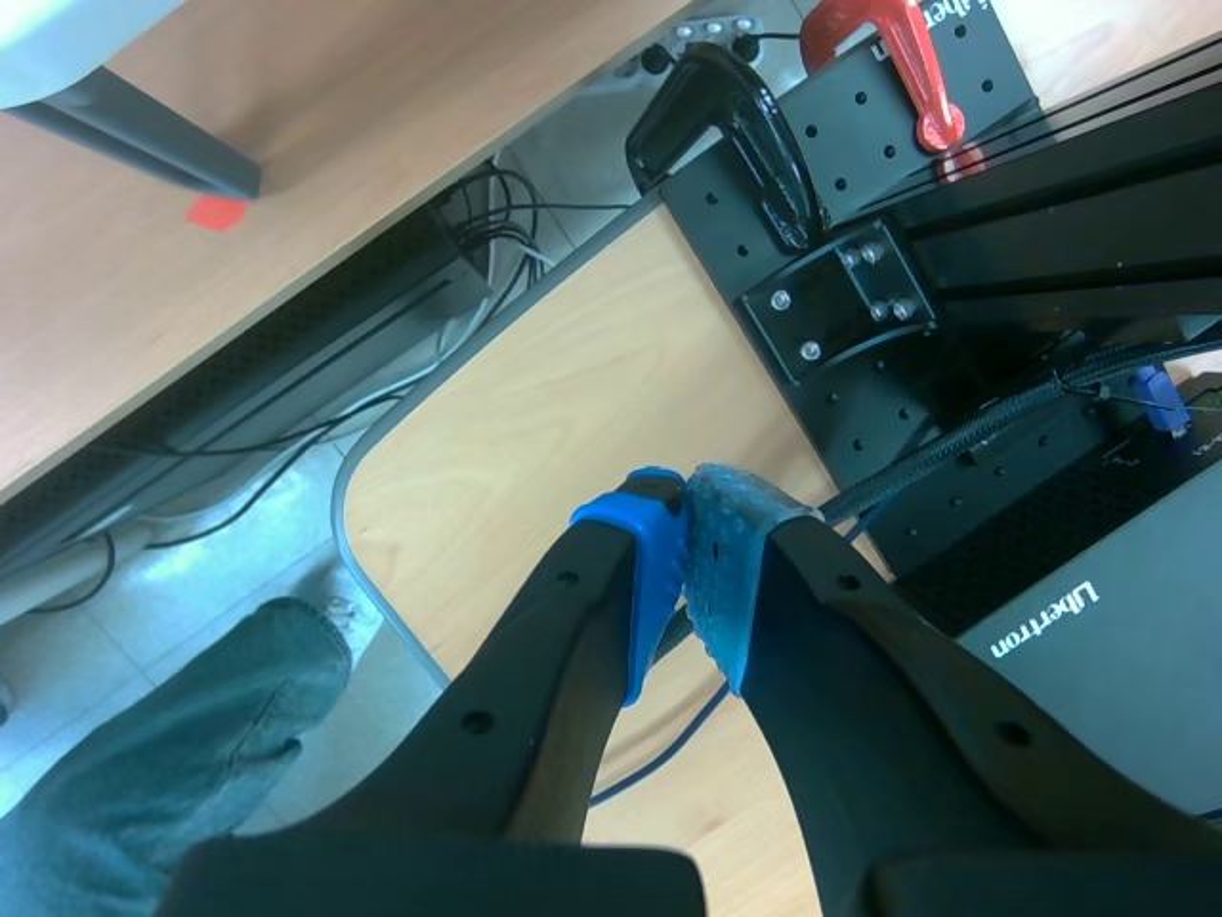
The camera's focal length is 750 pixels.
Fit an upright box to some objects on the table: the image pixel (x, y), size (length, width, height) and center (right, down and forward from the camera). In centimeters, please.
- black metal bracket: [858, 293]; [6.5, 5.8, 6.0]; [10.7, -7.2, 37.1] cm

